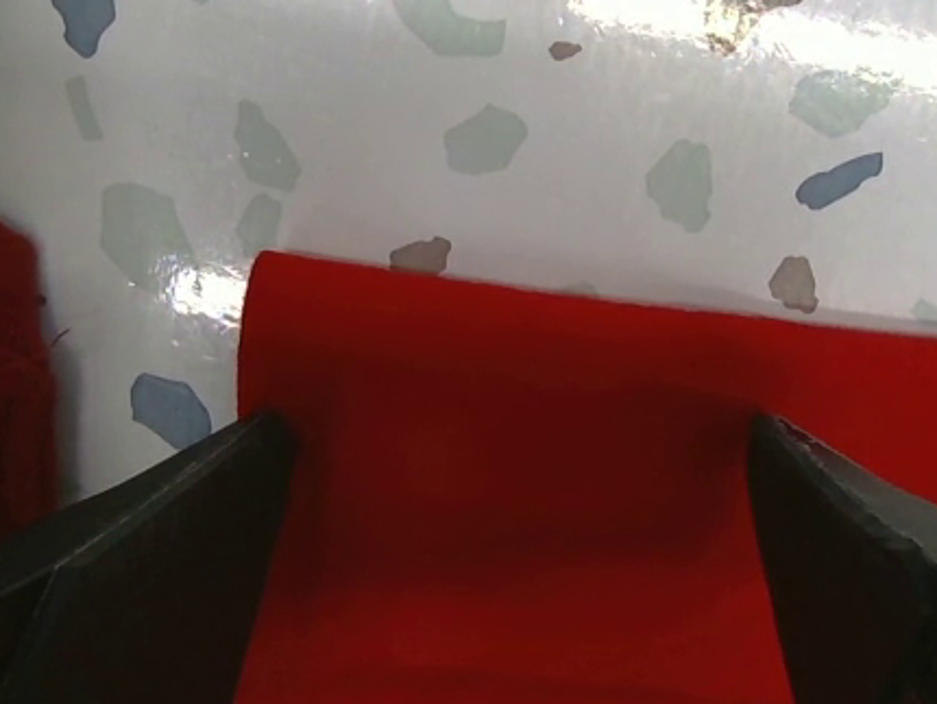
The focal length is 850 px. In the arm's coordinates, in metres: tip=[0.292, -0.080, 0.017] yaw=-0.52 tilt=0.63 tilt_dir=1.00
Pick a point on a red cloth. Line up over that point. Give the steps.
Red cloth: at (515, 613)
Going straight down, the gripper lands at: (514, 424)
Gap right in the image ≈ 0.000 m
Gap up in the image ≈ -0.038 m
Image right, in the arm's axes = (cos(yaw), sin(yaw)) = (cos(-0.52), sin(-0.52)) = (0.868, -0.497)
Image up, in the arm's axes = (-sin(yaw), cos(yaw)) = (0.497, 0.868)
Move = gap right · image right + gap up · image up = 0.000 · (0.868, -0.497) + (-0.038) · (0.497, 0.868) = (-0.019, -0.033) m
New position = tip + move = (0.292, -0.080) + (-0.019, -0.033) = (0.273, -0.113) m
Distance to move = √((-0.019)² + (-0.033)²) = 0.038 m
Lined up before the move (within 0.02 m)? 0.038 ≥ 0.02, so no
